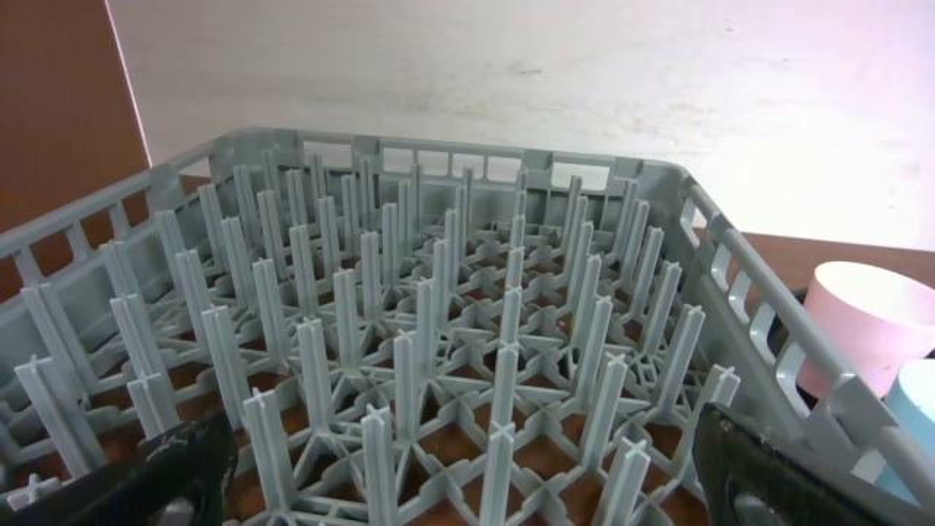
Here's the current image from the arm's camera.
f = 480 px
How far should you strafe to line up with the pink cup near (878, 330) (cm)? Roughly is fine. Format: JSON Use signs: + is right.
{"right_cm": 26}
How far the fingers are from the light blue cup near (910, 399) (cm)? Roughly is fine. Format: JSON
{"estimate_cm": 26}
How far forward along the gripper's pointing direction does the pink cup near (878, 330) sit relative to the gripper's fingertips (cm)? Roughly is fine. Format: JSON
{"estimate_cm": 17}
